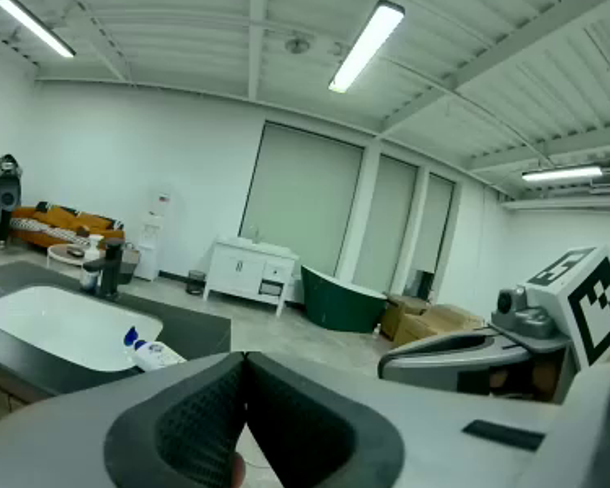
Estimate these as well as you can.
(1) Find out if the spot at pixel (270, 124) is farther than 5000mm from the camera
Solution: No
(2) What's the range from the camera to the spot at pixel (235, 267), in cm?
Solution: About 297.4cm
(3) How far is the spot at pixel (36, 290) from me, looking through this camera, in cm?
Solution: About 46.1cm
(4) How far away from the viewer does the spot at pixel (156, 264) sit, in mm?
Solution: About 2962mm
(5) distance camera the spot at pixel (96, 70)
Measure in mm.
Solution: About 2462mm
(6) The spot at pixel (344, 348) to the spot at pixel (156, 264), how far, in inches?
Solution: About 104.6in
